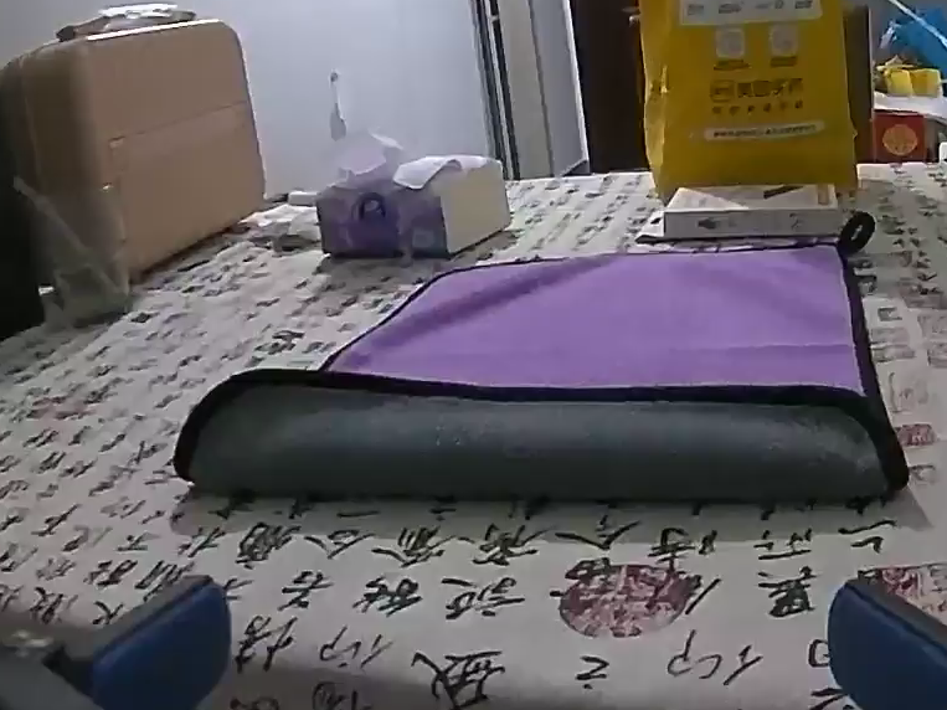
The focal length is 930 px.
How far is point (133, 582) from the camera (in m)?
0.319
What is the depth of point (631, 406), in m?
0.346
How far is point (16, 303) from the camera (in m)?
0.690
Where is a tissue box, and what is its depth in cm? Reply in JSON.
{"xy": [437, 204], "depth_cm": 70.2}
